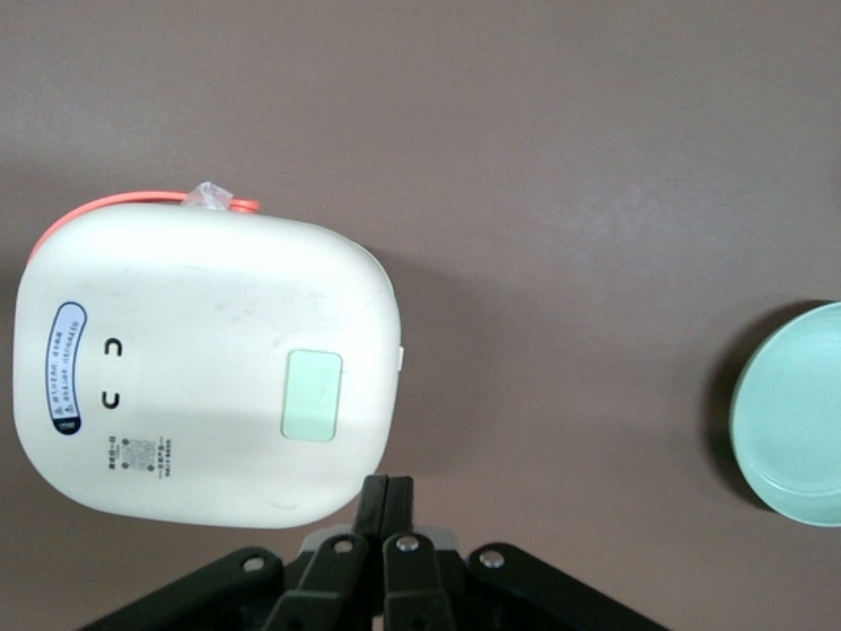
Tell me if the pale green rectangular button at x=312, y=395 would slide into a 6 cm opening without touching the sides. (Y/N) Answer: Y
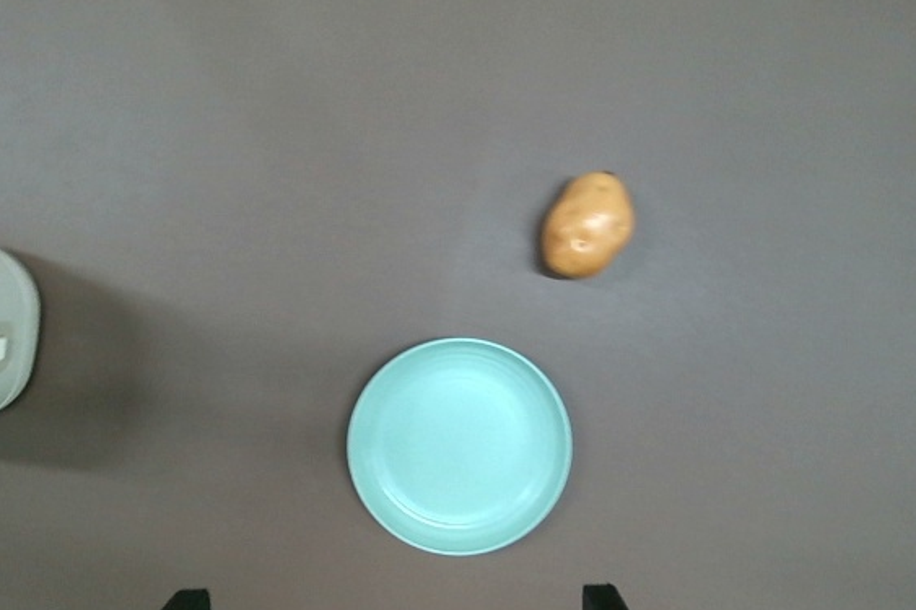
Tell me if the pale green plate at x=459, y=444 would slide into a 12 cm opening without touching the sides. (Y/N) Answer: N
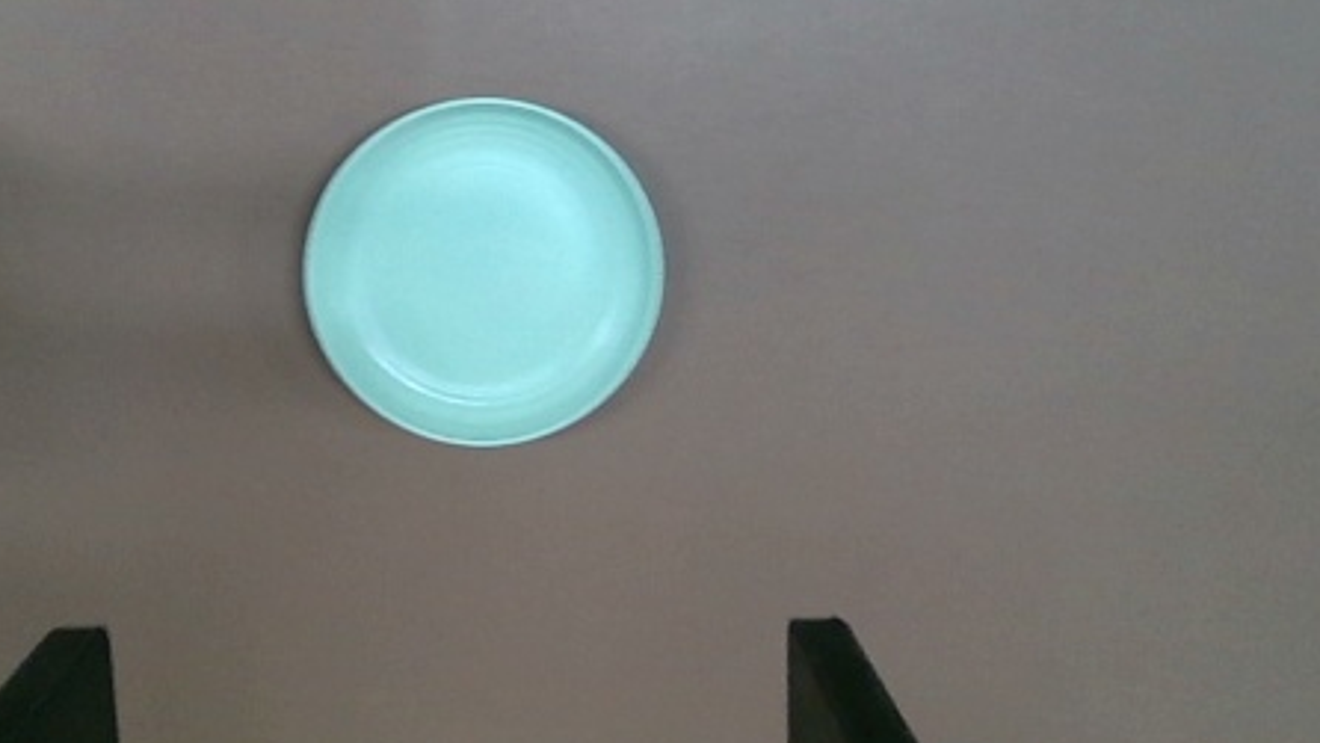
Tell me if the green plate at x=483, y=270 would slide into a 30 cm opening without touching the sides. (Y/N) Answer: Y
